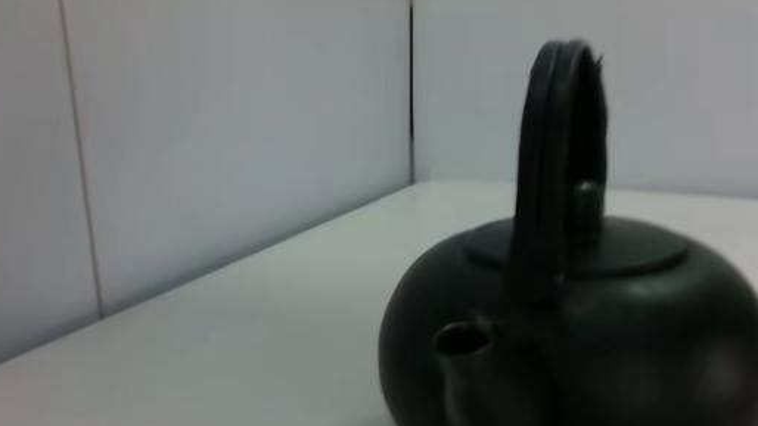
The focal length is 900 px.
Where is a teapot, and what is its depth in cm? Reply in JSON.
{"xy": [572, 375], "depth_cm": 26.9}
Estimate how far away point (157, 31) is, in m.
0.571
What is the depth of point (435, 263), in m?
0.325
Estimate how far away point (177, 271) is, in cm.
61.8
